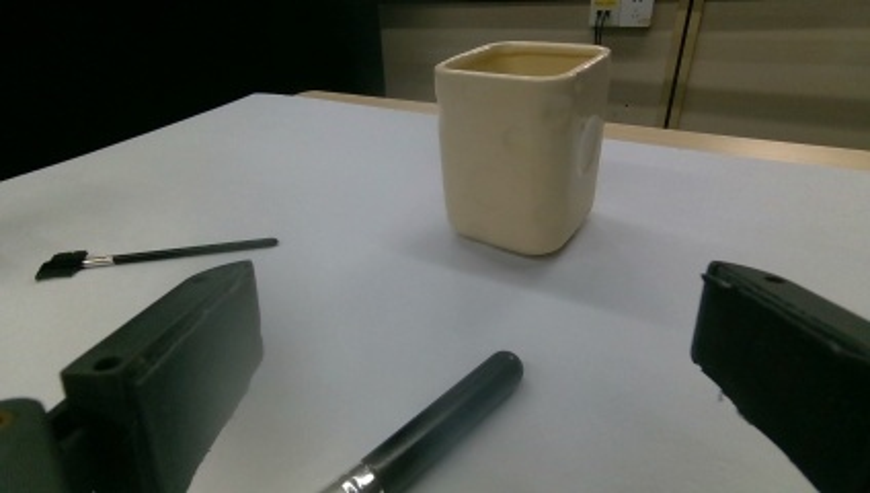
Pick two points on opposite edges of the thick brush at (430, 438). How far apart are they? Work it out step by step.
Physical size: about 1.8 cm
Edges: (413, 417), (444, 455)
Size in the image = sqrt((444 - 413)^2 + (455 - 417)^2) = 49 px
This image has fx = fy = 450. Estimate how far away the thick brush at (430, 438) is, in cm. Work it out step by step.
Distance = focal length * physical size / size in the image = 450 * 1.8 / 49 = 16.5 cm
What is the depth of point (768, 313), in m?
0.065
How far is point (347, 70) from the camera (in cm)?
131.5
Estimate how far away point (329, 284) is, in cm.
27.1
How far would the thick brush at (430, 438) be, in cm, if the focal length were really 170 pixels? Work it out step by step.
Distance = focal length * physical size / size in the image = 170 * 1.8 / 49 = 6.2 cm
